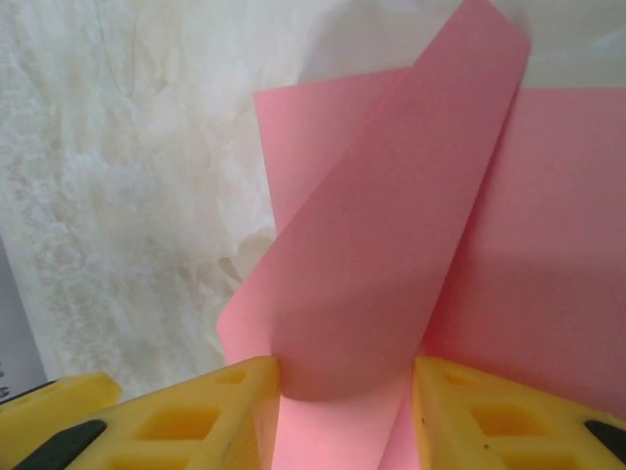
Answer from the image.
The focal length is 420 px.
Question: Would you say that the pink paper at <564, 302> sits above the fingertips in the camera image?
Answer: Yes.

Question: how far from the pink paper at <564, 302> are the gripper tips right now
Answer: 4.7 cm.

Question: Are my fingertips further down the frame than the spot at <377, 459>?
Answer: No.

